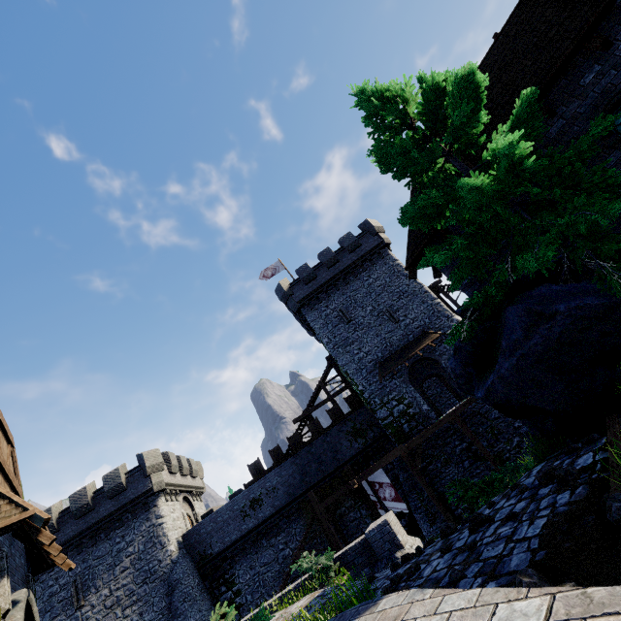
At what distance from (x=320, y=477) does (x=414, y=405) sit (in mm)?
9227

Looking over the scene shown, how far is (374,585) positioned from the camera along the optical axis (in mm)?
5543

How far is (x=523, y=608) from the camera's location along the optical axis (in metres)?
1.54

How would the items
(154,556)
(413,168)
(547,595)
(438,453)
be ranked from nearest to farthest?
(547,595) → (413,168) → (438,453) → (154,556)

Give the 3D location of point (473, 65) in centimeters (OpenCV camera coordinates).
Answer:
(321, -484, 613)

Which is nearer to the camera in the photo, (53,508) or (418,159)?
(418,159)

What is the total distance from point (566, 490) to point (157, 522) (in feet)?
91.9

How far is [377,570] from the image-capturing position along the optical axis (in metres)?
10.2

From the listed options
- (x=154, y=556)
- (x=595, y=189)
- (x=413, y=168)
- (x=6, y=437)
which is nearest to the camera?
(x=595, y=189)

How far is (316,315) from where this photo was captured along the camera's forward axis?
27.8 meters

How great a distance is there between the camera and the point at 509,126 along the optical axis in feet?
20.9

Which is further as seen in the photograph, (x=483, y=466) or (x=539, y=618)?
(x=483, y=466)

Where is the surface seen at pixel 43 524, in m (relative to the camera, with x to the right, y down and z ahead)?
(-5.97, 4.78, 6.94)

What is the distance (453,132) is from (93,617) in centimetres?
3321

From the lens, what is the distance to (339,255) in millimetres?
29109

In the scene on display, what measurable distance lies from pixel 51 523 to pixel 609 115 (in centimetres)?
3558

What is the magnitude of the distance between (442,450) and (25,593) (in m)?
21.0

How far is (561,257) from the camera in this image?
6.29 metres

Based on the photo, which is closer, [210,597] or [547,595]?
[547,595]

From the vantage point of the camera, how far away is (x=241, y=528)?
23.7 meters

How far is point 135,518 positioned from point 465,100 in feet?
102

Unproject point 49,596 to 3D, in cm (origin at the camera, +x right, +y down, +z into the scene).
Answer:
(-1805, 1973, 2144)

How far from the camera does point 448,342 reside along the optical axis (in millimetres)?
6500
